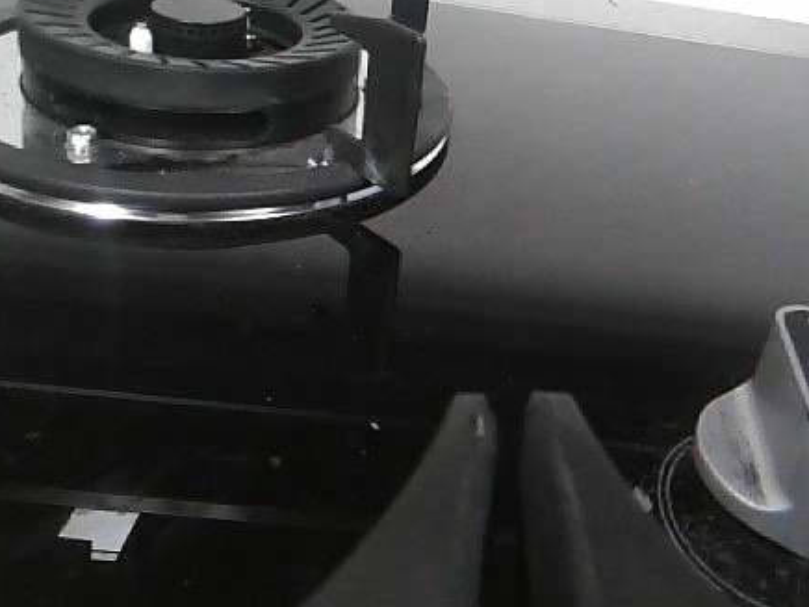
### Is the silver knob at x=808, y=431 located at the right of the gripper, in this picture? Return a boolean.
true

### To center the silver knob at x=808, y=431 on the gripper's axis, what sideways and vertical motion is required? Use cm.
right: 5.4, down: 2.6

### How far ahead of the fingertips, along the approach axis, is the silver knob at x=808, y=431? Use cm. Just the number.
4.3

